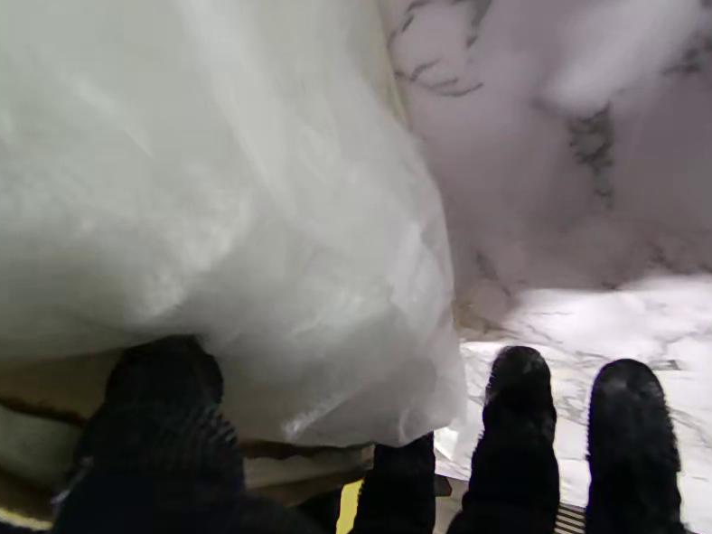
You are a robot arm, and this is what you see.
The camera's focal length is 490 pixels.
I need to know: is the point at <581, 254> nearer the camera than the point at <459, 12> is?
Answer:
No.
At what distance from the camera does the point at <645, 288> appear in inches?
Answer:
Looking through the camera, the point at <645, 288> is about 5.8 in away.
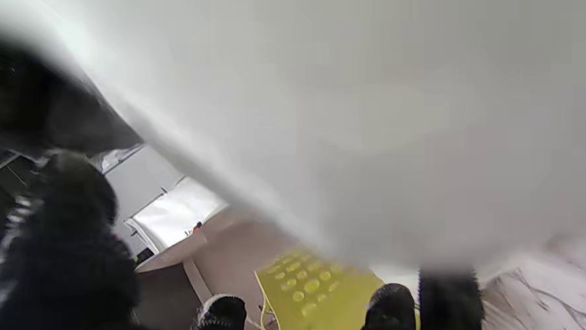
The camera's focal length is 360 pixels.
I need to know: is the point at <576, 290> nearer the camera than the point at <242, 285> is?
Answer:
Yes.
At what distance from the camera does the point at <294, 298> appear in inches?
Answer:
Looking through the camera, the point at <294, 298> is about 14.3 in away.
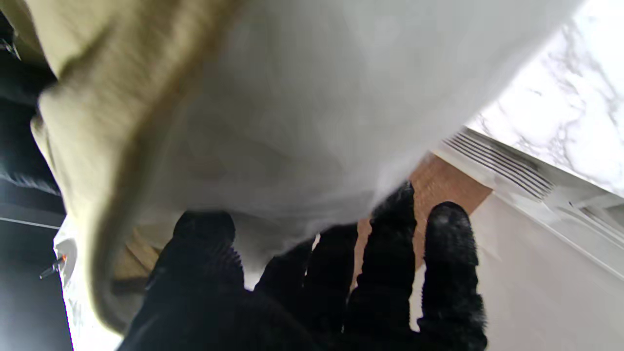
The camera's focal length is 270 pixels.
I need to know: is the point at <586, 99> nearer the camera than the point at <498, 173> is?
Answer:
Yes.
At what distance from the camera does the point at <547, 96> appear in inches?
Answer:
Looking through the camera, the point at <547, 96> is about 10.2 in away.
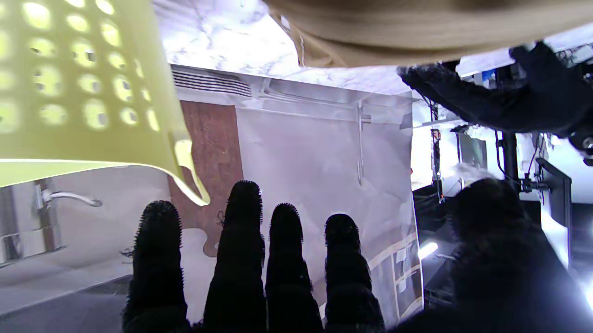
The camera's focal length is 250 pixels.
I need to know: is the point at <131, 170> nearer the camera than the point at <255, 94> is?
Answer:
Yes.
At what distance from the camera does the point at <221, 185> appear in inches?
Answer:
Looking through the camera, the point at <221, 185> is about 20.3 in away.
